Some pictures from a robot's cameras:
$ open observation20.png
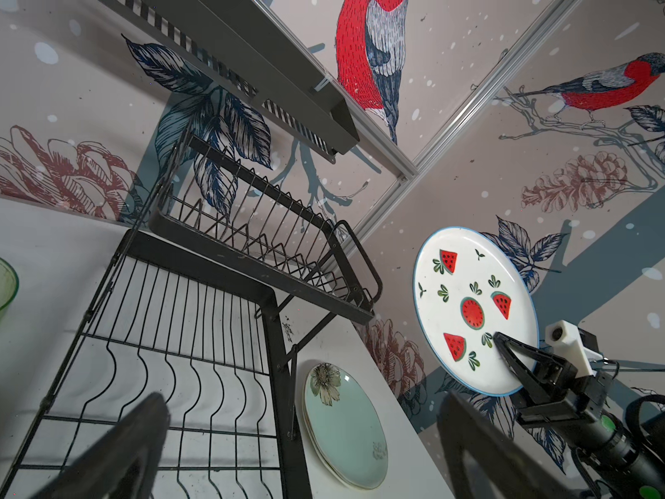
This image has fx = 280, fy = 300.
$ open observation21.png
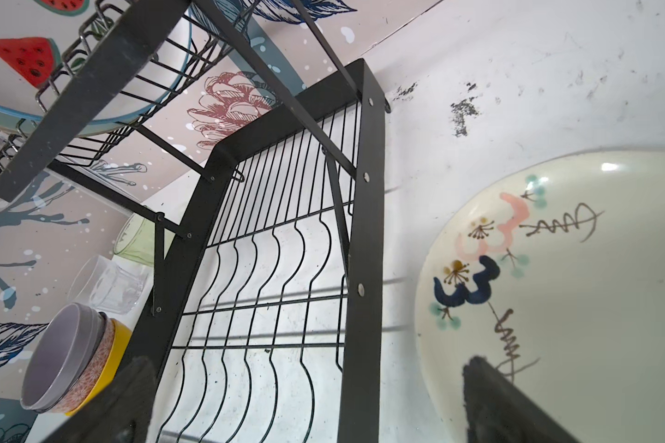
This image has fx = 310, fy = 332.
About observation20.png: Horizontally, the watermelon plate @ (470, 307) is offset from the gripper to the right.
